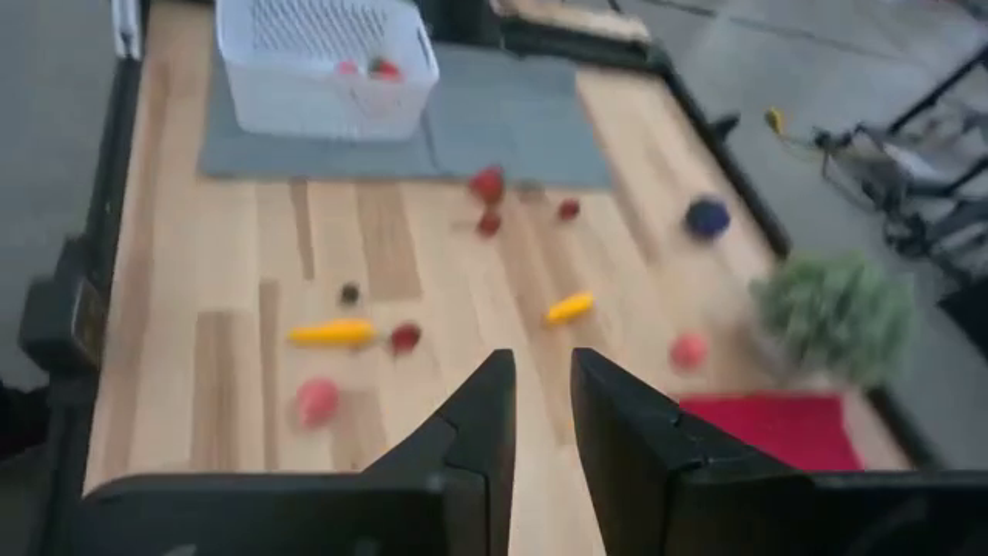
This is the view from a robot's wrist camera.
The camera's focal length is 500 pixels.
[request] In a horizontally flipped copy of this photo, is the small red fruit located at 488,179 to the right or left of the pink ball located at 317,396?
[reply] Left
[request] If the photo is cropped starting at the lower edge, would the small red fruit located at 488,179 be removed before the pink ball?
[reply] No
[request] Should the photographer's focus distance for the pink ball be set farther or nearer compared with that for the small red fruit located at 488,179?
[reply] Nearer
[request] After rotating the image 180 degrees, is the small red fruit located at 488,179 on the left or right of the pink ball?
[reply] Left
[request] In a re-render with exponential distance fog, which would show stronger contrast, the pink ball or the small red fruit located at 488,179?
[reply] The pink ball
